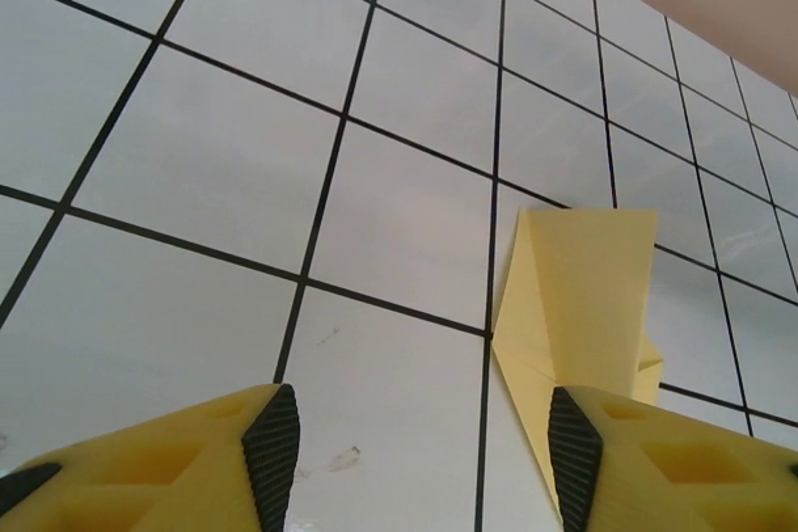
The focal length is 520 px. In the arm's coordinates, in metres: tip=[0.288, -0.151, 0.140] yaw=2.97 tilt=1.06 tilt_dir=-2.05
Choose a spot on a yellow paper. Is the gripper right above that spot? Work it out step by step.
Yellow paper: at (569, 328)
Where the gripper would land: (257, 462)
Error right in the image ≈ 0.155 m
Error up in the image ≈ 0.073 m
Image right, in the arm's axes = (cos(yaw), sin(yaw)) = (cos(2.97), sin(2.97)) = (-0.985, 0.171)
Image up, in the arm's axes = (-sin(yaw), cos(yaw)) = (-0.171, -0.985)
Move = error right × image right + error up × image up = 0.155 × (-0.985, 0.171) + 0.073 × (-0.171, -0.985) = (-0.165, -0.045) m
Goal = tip + move = (0.288, -0.151) + (-0.165, -0.045) = (0.123, -0.196) m
Distance to move = √((-0.165)² + (-0.045)²) = 0.171 m
Lined up (within 0.02 m)? 0.171 ≥ 0.02, so no
